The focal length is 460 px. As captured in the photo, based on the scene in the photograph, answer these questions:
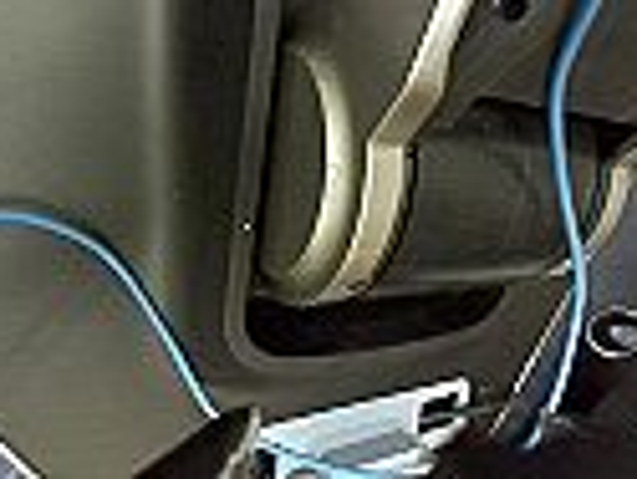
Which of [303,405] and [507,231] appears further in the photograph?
[303,405]

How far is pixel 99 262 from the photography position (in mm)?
205

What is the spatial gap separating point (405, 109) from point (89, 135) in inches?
5.31

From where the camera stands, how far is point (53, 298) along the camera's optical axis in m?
0.20

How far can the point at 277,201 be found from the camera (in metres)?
0.20

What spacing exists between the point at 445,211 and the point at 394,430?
0.21 meters

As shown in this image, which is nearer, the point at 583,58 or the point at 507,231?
the point at 583,58

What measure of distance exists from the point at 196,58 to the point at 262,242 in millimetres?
86

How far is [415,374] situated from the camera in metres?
0.33

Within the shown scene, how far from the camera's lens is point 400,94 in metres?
0.14

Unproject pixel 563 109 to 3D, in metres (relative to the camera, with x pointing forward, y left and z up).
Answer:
(0.177, -0.093, 0.050)

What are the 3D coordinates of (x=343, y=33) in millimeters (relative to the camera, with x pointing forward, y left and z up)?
(167, -9, 75)

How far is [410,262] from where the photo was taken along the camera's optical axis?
0.604ft

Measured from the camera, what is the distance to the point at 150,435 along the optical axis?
0.781 ft

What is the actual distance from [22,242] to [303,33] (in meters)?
0.14

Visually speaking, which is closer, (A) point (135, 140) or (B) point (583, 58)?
(B) point (583, 58)

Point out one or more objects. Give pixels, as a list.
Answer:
- blue cable [78, 236]

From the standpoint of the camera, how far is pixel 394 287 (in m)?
0.20
